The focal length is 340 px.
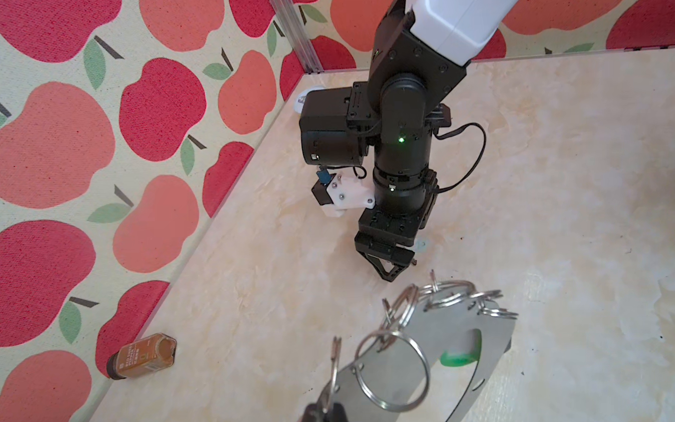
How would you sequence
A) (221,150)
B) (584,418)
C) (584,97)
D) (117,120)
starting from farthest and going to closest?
(221,150), (117,120), (584,97), (584,418)

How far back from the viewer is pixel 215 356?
50.8 centimetres

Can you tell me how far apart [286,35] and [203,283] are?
1.952 feet

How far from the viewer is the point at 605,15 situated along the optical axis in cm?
56.5

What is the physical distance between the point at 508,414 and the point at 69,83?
0.712 meters

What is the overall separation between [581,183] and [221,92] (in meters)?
0.656

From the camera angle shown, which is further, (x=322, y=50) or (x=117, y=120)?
(x=322, y=50)

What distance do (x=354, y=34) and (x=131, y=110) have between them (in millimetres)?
501

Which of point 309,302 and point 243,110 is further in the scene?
point 243,110

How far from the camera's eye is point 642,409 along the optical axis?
12.16 inches

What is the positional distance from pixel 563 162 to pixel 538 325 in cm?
21.7

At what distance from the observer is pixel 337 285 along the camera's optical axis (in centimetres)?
49.6

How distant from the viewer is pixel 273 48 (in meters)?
0.820

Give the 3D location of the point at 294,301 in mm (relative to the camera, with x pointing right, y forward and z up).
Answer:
(-69, 508, -131)

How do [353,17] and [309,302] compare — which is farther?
[353,17]

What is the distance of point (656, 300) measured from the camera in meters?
0.349

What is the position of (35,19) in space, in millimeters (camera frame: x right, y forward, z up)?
(-425, 462, 250)

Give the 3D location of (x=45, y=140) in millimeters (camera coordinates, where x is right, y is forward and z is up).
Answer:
(-437, 485, 97)

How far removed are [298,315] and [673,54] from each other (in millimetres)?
628

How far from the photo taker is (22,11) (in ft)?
1.477

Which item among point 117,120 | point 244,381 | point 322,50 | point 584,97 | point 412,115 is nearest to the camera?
point 412,115

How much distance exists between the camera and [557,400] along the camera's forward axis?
333 millimetres

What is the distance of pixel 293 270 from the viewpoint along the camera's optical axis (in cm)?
54.1
